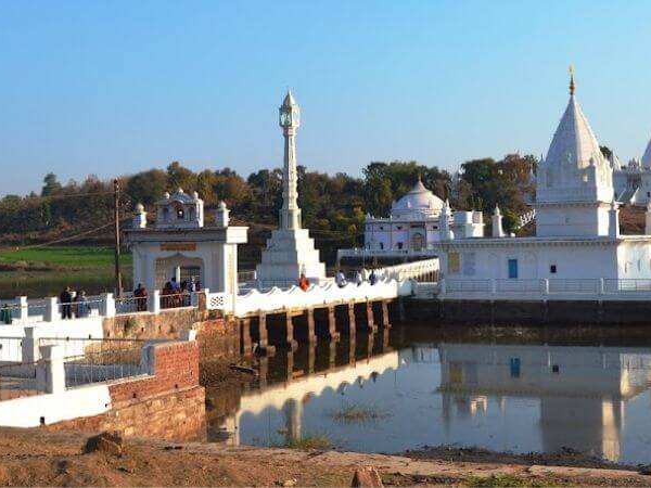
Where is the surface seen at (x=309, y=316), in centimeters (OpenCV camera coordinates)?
(-63, 287, 4015)

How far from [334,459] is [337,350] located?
24.9 m

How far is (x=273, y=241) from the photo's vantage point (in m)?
53.3

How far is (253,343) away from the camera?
119ft

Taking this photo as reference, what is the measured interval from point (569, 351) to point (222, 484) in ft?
93.1

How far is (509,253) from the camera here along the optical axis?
47.5 metres

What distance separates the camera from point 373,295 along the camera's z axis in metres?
44.8

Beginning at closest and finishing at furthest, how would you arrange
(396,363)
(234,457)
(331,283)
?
(234,457) → (396,363) → (331,283)

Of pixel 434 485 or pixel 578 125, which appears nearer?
pixel 434 485

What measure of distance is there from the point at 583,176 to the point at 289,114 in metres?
15.6

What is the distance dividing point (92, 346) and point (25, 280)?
2159 inches

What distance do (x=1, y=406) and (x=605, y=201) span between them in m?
37.4

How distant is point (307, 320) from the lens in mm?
40275

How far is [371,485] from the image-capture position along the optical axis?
10.9m

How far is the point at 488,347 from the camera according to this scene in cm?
3932

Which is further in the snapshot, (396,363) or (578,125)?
(578,125)

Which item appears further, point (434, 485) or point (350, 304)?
point (350, 304)

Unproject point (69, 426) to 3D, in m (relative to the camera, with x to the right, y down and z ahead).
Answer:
(-4.39, 3.14, 17.26)

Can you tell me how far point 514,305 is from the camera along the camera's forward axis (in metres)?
45.3

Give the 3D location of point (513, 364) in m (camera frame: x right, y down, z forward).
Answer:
(6.38, 4.10, 34.35)

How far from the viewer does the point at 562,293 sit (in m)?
44.7

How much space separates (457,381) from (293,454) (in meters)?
17.4

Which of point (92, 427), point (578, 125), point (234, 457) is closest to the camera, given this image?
point (234, 457)
